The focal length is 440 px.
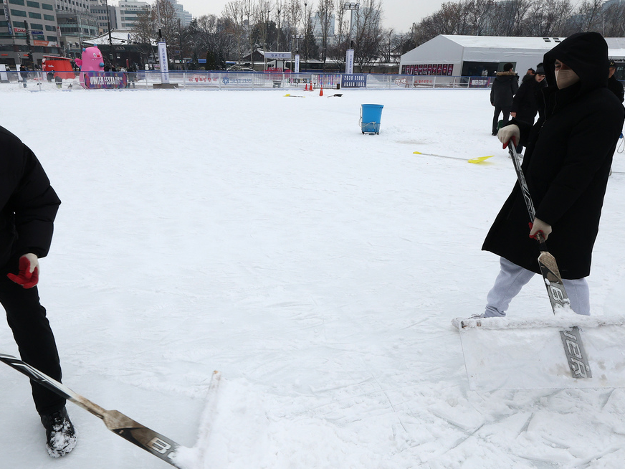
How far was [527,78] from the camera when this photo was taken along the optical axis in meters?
8.40

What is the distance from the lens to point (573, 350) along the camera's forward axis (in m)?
2.20

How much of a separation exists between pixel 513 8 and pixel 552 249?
7918cm

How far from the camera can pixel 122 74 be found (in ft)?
84.7

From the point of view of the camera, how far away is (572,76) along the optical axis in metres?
2.35

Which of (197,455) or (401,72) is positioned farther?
(401,72)

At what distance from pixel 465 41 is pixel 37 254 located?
156ft

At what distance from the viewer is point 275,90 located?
2849cm

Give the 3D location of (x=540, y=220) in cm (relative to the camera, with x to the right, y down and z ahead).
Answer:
(113, -6, 243)

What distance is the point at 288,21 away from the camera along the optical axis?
219 ft

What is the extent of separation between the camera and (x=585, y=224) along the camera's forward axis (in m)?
2.49

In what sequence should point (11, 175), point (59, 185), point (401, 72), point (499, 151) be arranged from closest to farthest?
point (11, 175)
point (59, 185)
point (499, 151)
point (401, 72)

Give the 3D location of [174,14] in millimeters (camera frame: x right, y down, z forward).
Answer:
(-19724, -30652, 60194)

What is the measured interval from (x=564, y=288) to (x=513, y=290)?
0.38 metres

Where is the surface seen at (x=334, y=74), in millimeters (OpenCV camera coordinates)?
(1175, -10883, 31059)

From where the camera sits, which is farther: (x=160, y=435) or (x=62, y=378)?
(x=62, y=378)

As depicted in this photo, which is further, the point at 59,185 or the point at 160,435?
the point at 59,185

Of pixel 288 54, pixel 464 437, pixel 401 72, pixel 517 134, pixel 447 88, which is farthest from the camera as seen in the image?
pixel 401 72

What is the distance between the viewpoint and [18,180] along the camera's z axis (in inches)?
66.4

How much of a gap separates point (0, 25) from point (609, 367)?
99.8 m

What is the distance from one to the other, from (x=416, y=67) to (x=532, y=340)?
165ft

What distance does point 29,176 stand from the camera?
1.73m

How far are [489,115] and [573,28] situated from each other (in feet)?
203
